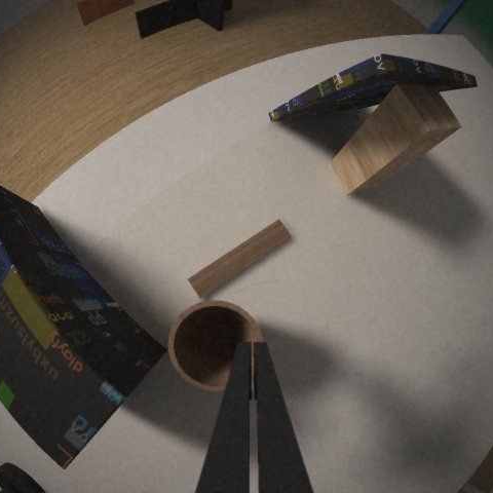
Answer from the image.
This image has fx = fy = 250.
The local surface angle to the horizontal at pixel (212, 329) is 0 deg.
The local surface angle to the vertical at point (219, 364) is 10 deg.
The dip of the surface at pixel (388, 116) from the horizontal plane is 90 deg.
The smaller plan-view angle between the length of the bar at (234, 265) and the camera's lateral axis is 35 deg.
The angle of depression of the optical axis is 78 deg.
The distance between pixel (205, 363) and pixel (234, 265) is 7.8 centimetres.
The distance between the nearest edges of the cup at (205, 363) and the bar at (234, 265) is 1.1 centimetres.
